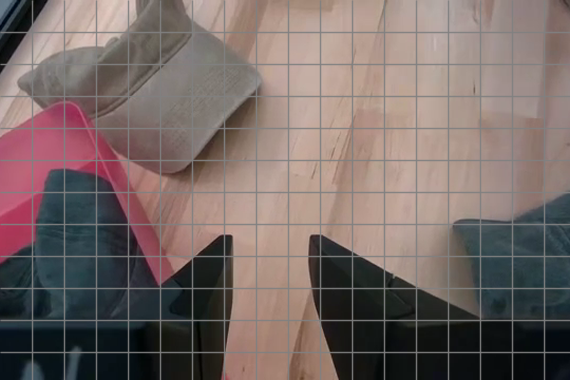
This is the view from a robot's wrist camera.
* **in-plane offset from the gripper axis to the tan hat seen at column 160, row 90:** 0.077 meters left, 0.040 meters up.
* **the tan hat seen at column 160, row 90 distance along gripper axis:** 0.194 meters.
